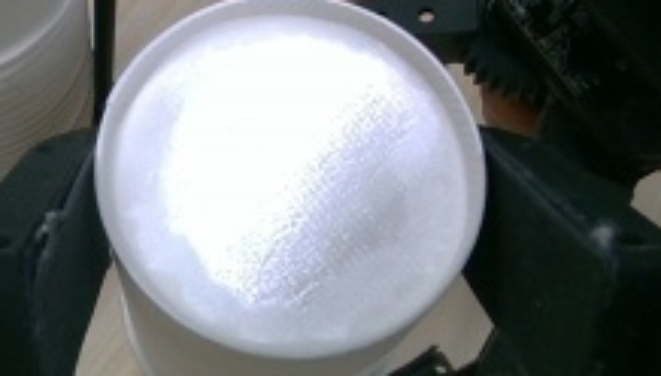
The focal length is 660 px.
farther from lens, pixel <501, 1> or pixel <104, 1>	pixel <104, 1>
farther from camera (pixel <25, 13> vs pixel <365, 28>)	pixel <25, 13>
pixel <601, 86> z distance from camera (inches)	5.3
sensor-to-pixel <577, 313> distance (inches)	3.1
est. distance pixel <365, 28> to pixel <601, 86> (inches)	2.5
